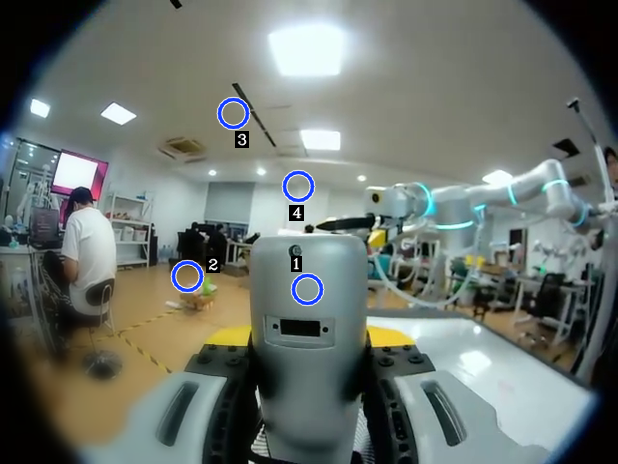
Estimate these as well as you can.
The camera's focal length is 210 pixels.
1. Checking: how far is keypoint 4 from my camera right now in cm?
519
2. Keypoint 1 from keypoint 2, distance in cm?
433
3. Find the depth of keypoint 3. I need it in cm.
231
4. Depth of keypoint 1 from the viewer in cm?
7
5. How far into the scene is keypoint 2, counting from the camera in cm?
351
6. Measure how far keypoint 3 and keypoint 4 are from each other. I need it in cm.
299
